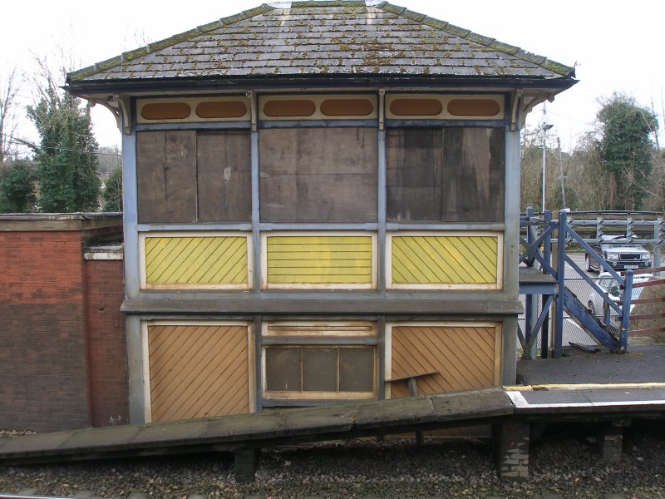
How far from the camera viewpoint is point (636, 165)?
3244 cm

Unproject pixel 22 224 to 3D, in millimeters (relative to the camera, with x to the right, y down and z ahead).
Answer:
(-4081, -323, 6461)

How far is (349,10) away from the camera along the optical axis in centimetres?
705

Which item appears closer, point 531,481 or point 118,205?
point 531,481

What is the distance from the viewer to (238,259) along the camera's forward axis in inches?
243

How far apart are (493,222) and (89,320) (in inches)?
214

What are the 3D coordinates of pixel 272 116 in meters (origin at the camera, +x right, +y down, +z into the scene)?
(-0.74, -1.65, 6.06)

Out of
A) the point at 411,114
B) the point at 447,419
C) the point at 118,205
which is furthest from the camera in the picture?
the point at 118,205

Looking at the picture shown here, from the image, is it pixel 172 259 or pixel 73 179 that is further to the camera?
pixel 73 179

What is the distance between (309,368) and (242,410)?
103cm

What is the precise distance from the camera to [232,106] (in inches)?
239

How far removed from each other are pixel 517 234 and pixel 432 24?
3.00 metres

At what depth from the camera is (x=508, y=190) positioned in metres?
5.97

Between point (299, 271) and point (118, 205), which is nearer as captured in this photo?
point (299, 271)

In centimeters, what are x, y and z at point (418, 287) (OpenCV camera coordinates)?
(107, 47, 610)

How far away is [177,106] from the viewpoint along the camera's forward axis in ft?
20.1

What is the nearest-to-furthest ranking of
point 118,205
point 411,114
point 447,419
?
1. point 447,419
2. point 411,114
3. point 118,205

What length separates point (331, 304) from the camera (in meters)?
6.04

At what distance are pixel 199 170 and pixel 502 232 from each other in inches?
151

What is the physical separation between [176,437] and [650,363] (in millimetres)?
5960

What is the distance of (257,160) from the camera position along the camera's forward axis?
607cm

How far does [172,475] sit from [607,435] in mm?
4735

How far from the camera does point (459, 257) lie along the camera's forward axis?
6.07 metres
